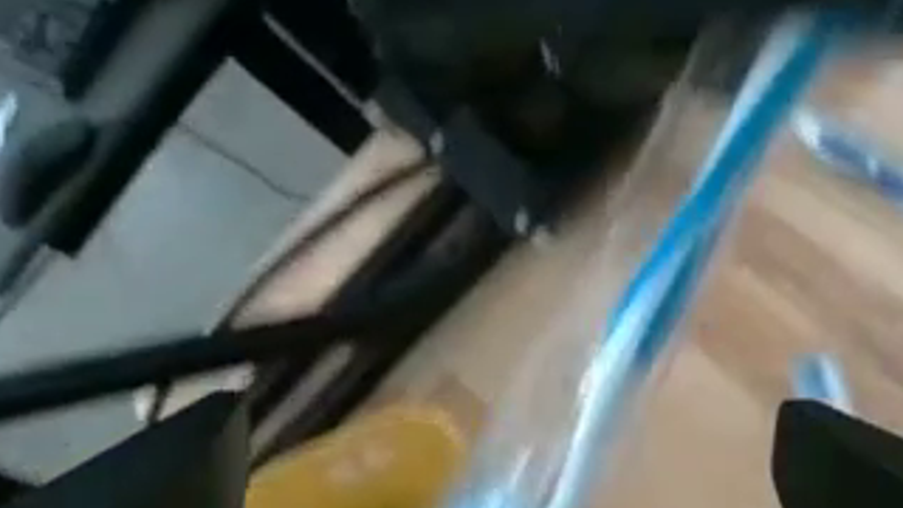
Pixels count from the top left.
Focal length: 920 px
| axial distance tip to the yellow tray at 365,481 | 11.9 in |
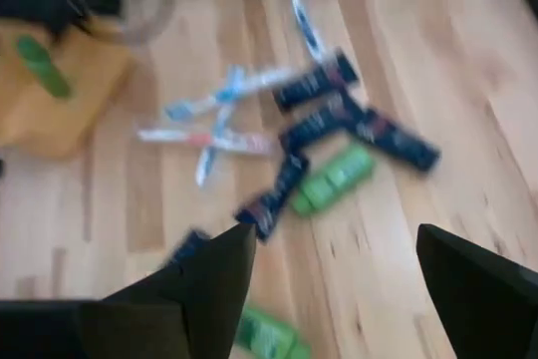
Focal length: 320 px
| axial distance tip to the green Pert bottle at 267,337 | 5.0 in |
